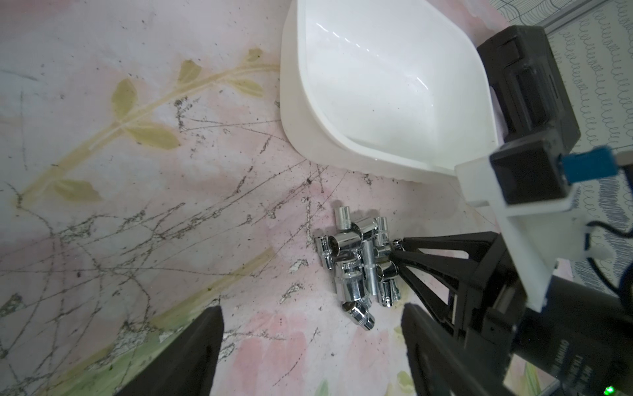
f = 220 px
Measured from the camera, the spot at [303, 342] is 16.7 centimeters away.
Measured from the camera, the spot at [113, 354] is 11.8 centimeters away.
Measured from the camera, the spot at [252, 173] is 17.1 centimeters away.
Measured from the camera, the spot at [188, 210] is 14.5 centimeters away.
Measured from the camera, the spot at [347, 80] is 23.2 centimeters away.
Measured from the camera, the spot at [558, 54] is 55.9 centimeters away.
